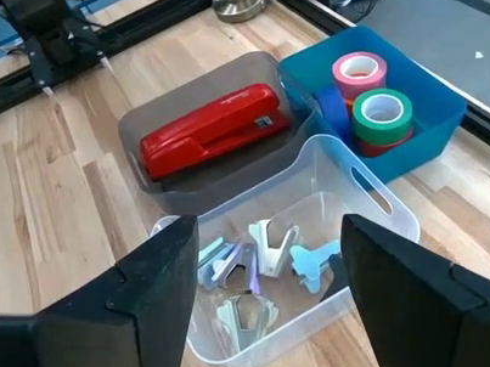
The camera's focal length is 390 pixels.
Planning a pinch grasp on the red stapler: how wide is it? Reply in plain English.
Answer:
Best guess: 2.3 in.
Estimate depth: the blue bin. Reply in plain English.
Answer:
Somewhere near 16.6 in.
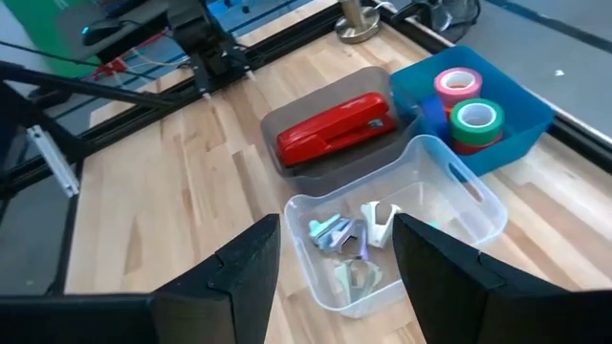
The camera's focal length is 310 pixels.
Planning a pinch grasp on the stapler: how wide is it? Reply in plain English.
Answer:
Best guess: 2.4 in.
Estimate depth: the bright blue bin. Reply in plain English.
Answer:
Somewhere near 14.8 in.
